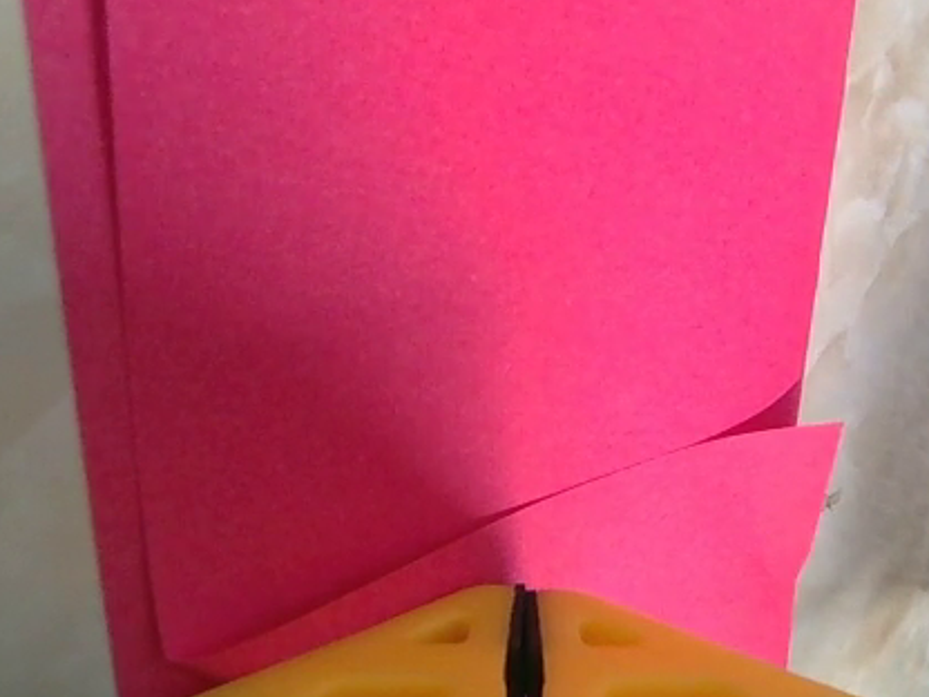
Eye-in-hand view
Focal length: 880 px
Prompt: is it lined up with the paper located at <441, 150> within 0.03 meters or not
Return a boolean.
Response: False

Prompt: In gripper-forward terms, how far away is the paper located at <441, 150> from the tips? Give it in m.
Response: 0.006 meters or so.

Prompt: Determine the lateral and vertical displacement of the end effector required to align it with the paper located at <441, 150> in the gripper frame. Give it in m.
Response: Shift 0.008 meters to the left and 0.051 meters up.

